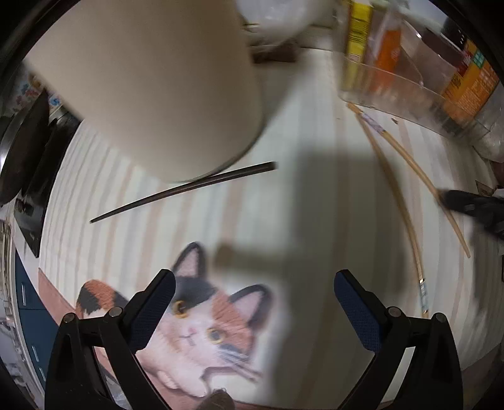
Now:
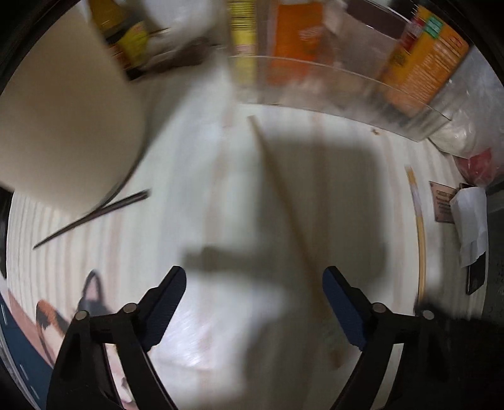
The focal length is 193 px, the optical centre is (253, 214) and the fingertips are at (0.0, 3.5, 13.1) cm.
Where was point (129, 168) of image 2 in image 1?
[248, 144]
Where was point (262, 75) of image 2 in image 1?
[367, 82]
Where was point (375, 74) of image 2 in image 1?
[441, 91]
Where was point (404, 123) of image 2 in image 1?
[457, 133]
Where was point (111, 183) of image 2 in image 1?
[231, 155]
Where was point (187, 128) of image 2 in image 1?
[303, 115]
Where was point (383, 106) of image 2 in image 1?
[445, 119]
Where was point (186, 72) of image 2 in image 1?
[285, 67]
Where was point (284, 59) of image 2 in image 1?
[386, 72]
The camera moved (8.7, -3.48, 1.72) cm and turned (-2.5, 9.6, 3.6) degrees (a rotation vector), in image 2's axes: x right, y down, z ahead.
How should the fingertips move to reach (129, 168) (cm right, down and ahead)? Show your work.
In image 1: (248, 144)
Lens distortion: too large to triangulate
Estimated depth ≈ 16.1 cm
Right of the camera ≈ -12.4 cm
Down from the camera ≈ -4.6 cm
From the fingertips = (right, down, depth) - fingertips = (-12.4, -4.6, 16.1) - (0.0, 3.5, 13.1) = (-12.4, -8.1, 3.0) cm
Would closing now pinch that exact spot? no
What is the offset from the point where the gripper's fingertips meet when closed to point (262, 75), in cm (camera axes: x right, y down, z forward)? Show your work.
In image 1: (367, 82)
Lens distortion: too large to triangulate
Estimated depth ≈ 14.0 cm
Right of the camera ≈ 0.9 cm
Down from the camera ≈ -12.4 cm
From the fingertips = (right, down, depth) - fingertips = (0.9, -12.4, 14.0) - (0.0, 3.5, 13.1) = (0.9, -15.9, 0.9) cm
Would closing now pinch that exact spot? no
